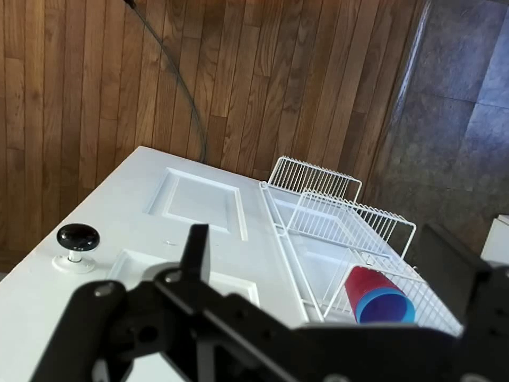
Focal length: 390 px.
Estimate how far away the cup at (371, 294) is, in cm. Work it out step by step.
Physical size: about 8.0 cm
Edge pixels: (347, 295), (404, 294)
Size in pixels = sqrt((404 - 347)^2 + (295 - 294)^2) = 57 px
Depth = focal length * physical size / size in pixels = 390 * 8.0 / 57 = 54.7 cm
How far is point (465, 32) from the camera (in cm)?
120.4
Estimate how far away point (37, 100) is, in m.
1.203
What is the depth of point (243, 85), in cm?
121.8
